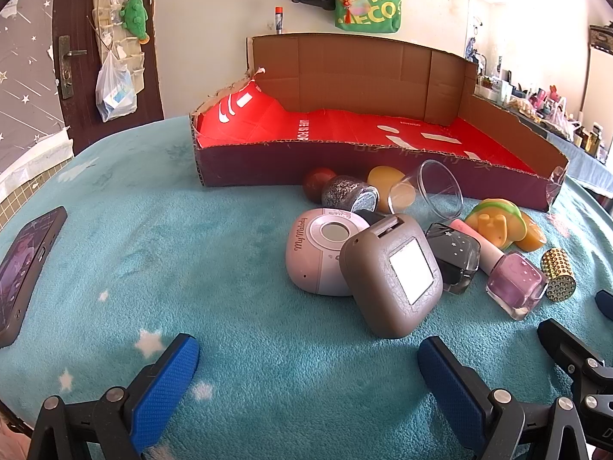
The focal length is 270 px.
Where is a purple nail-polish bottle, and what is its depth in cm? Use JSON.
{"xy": [516, 285], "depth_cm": 11.1}
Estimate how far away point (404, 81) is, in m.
0.313
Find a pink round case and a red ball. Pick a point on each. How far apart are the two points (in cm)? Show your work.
Pink round case: pixel (323, 255), depth: about 11.7 cm
Red ball: pixel (318, 180), depth: about 17.4 cm
Offset across the image: about 5.3 cm
Depth offset = 17.4 - 11.7 = 5.7 cm
Straight-line distance = sqrt(offset across the image^2 + depth offset^2) = sqrt(5.3^2 + 5.7^2) = 7.8 cm
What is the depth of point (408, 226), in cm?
11.2
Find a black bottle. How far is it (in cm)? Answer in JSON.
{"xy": [456, 255], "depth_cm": 12.3}
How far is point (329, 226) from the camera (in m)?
0.128
